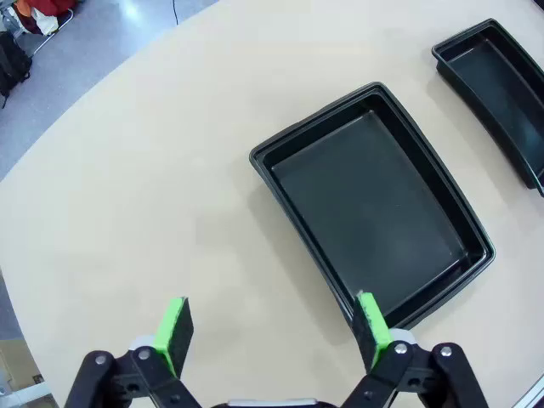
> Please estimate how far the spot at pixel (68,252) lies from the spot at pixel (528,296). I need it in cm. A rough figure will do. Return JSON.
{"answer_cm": 50}
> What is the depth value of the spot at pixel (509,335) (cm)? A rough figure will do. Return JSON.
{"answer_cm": 22}
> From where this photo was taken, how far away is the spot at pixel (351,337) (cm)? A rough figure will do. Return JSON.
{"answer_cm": 24}
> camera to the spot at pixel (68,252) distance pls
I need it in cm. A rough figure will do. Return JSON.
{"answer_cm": 29}
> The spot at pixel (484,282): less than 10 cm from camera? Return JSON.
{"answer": false}
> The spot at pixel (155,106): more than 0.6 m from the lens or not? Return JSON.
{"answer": false}
